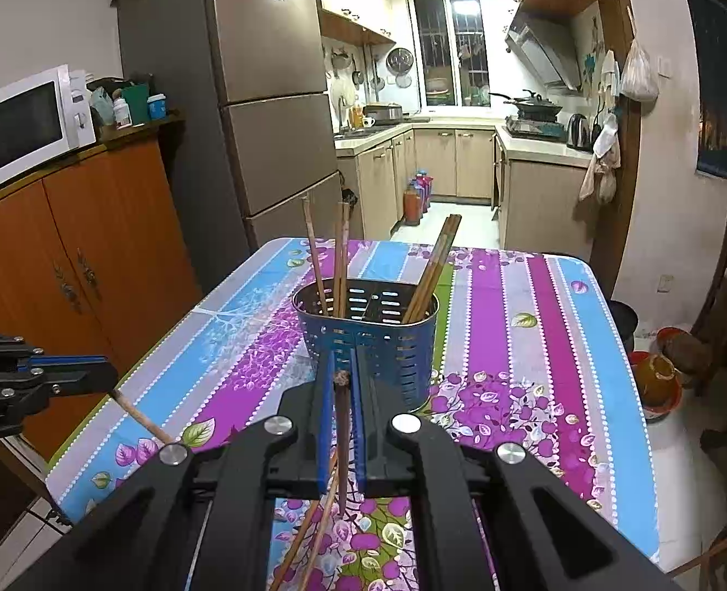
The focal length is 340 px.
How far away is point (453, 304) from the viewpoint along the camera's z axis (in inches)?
22.11

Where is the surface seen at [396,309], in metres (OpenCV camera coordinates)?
(0.039, 0.016, 0.390)

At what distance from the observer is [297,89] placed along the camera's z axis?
1.013 m

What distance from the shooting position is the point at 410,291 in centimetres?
37.1

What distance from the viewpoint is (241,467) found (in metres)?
0.064

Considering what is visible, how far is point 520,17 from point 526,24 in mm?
74

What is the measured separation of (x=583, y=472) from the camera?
277 millimetres

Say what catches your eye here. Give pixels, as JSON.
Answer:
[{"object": "dark chopstick", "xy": [342, 441]}]

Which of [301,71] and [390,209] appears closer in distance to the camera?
[301,71]

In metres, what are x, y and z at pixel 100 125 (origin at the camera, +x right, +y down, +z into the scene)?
(-0.754, -0.484, 0.655)

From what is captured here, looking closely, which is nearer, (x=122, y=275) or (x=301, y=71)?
(x=122, y=275)

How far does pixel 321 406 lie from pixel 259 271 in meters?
0.674

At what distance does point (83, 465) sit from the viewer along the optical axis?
0.306m

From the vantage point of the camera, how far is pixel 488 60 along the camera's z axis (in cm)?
263.6

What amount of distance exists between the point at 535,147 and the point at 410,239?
1.238 meters

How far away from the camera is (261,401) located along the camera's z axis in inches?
16.61

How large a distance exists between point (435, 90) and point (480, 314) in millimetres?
3391

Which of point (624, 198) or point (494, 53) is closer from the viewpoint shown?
point (624, 198)
